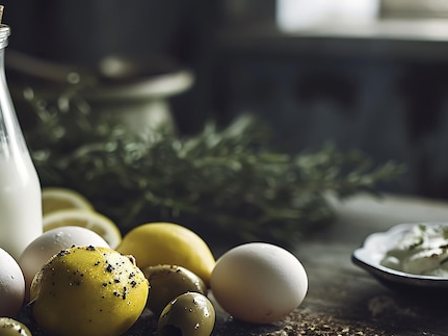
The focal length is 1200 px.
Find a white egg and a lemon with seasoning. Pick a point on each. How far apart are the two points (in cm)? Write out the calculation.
White egg: at (259, 282), depth: about 68.6 cm
Lemon with seasoning: at (88, 295), depth: about 64.9 cm
Difference in the image plane: about 9.4 cm
Depth difference = 68.6 - 64.9 = 3.7 cm
Total distance = sqrt(difference in the image plane^2 + depth difference^2) = sqrt(9.4^2 + 3.7^2) = 10.1 cm
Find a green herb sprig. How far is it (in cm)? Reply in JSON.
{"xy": [195, 173], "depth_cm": 88.6}
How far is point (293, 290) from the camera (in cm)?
69.1
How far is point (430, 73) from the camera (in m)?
1.265
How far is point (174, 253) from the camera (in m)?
0.728
